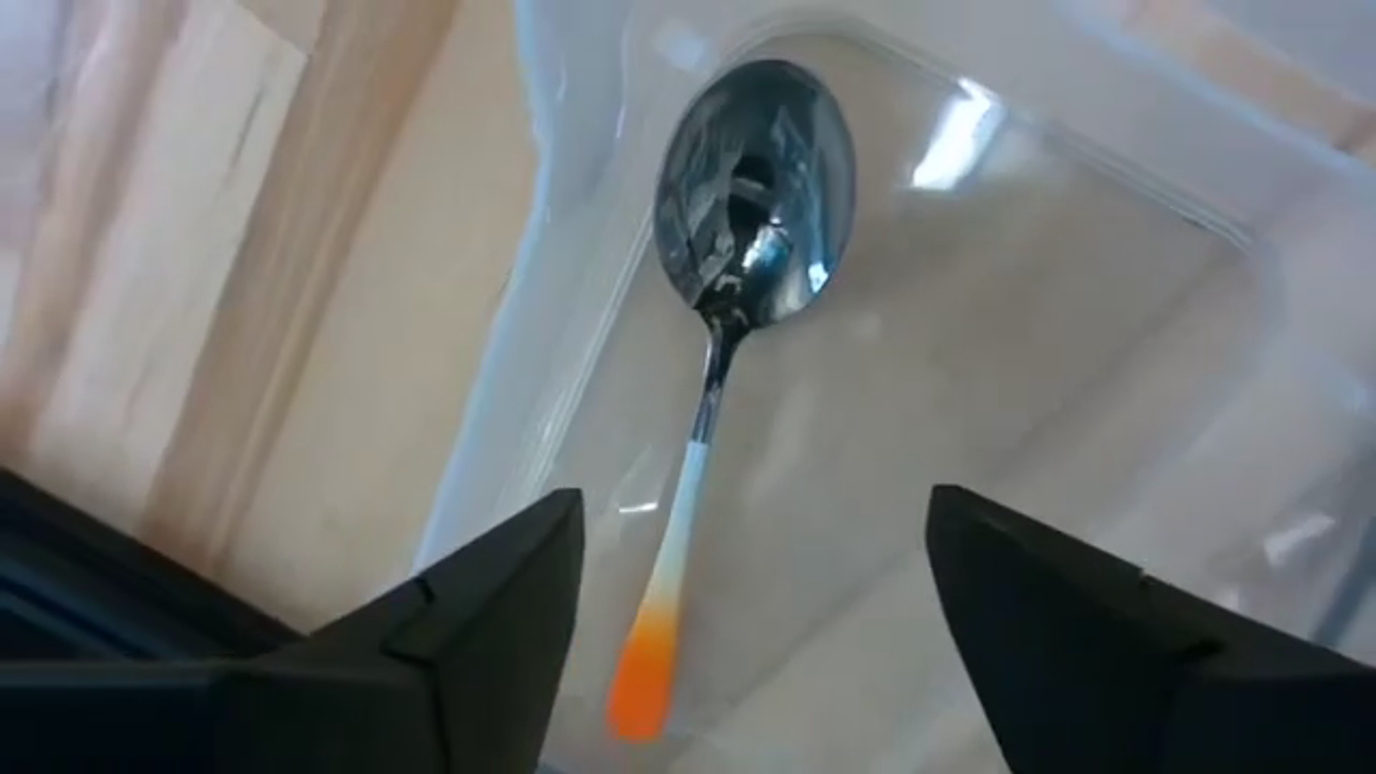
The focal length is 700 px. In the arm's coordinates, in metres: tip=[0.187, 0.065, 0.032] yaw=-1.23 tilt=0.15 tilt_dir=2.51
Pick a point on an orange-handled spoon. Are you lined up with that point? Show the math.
Orange-handled spoon: pixel (721, 353)
Going straight down, the gripper lands at: (768, 388)
Offset right in the image ≈ -0.009 m
Offset up in the image ≈ 0.014 m
Image right, in the arm's axes = (cos(yaw), sin(yaw)) = (cos(-1.23), sin(-1.23)) = (0.334, -0.942)
Image up, in the arm's axes = (-sin(yaw), cos(yaw)) = (0.942, 0.334)
Move = offset right × image right + offset up × image up = -0.009 × (0.334, -0.942) + 0.014 × (0.942, 0.334) = (0.010, 0.013) m
Goal = tip + move = (0.187, 0.065) + (0.010, 0.013) = (0.197, 0.078) m
Length of the move = √(0.010² + 0.013²) = 0.016 m
Lined up (within 0.02 m)? 0.016 < 0.02, so yes
